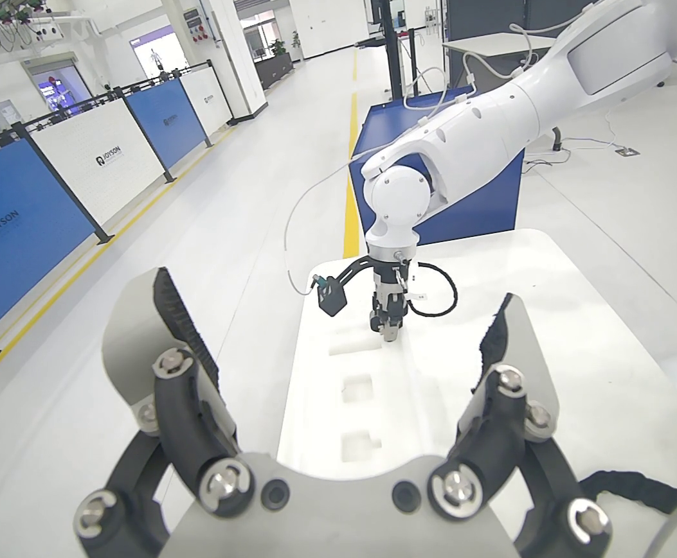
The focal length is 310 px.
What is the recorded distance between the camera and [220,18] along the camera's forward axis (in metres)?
5.053

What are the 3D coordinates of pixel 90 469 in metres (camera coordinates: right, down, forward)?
(-1.002, 0.769, 1.180)

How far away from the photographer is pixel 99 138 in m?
3.074

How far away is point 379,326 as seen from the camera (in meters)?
0.541

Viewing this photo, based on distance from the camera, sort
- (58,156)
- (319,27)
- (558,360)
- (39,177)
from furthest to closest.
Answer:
1. (319,27)
2. (58,156)
3. (39,177)
4. (558,360)

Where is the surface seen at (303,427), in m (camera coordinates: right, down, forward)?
(-0.053, 0.227, 0.468)

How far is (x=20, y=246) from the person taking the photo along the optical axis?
89.75 inches

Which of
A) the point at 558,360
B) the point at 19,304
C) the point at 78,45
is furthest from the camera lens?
the point at 78,45

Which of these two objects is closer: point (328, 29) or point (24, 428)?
point (24, 428)

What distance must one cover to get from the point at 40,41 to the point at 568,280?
812.2 centimetres

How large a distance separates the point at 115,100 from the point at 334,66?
489.3cm

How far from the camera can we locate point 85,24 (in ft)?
17.535

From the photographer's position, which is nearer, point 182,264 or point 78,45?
point 182,264

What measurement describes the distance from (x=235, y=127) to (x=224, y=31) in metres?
1.567

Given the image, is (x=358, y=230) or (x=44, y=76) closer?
(x=358, y=230)

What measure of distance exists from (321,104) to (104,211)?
3823 millimetres

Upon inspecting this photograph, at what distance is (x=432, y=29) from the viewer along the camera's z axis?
558.1 centimetres

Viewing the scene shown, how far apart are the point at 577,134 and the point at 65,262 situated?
453.0 centimetres

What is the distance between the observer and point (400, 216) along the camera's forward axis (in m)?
0.405

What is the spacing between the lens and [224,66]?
5380 mm

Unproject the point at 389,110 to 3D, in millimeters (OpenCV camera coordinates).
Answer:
(196, -644, 1158)

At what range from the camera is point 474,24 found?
10.639 feet

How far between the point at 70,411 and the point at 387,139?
6.185 ft
